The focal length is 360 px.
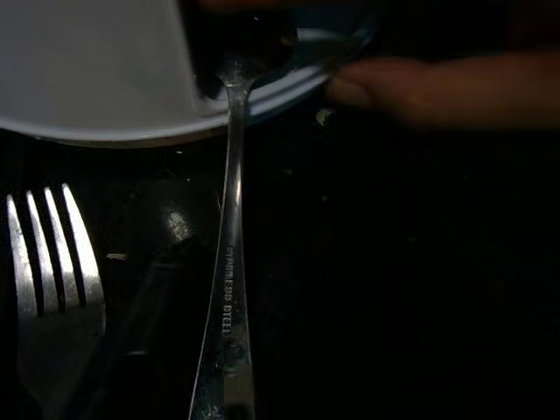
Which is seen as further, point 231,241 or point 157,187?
point 157,187

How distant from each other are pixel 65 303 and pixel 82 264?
0.012 metres

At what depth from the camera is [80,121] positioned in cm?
11.6

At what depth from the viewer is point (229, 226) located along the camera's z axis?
96mm

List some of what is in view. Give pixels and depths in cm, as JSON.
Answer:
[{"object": "dark bench", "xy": [393, 262], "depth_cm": 11.2}, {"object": "spoon", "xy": [229, 262], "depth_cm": 8.9}]

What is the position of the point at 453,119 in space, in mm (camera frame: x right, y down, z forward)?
(45, -23, 93)

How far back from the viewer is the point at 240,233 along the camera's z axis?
96 mm

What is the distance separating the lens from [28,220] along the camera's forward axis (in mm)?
114

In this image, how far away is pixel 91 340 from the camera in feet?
0.326

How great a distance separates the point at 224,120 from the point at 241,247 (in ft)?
0.144

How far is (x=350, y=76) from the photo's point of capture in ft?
0.374

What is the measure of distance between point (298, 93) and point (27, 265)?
10.1 centimetres

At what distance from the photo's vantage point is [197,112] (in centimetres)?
11.4

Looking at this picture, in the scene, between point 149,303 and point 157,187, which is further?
point 157,187

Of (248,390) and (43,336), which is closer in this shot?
(248,390)

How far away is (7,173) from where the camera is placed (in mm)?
122

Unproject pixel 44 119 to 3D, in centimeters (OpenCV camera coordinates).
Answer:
(-7.8, -2.9, 11.5)

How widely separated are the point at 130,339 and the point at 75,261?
6.0 cm
